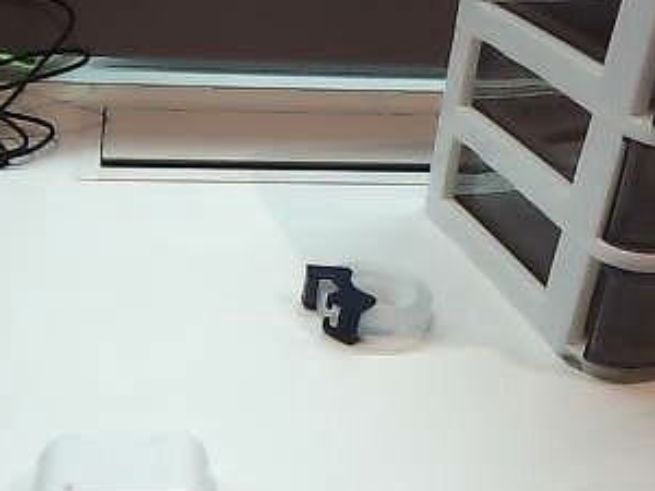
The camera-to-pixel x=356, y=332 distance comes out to 420 millimetres.
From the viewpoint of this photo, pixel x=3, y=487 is 319 millimetres away.
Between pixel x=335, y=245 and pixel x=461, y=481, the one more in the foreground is pixel x=461, y=481.
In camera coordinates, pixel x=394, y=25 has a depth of 681 millimetres.
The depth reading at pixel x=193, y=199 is 527 millimetres.
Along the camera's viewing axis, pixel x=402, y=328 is 431 millimetres out.
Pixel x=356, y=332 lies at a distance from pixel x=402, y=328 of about 23 millimetres.
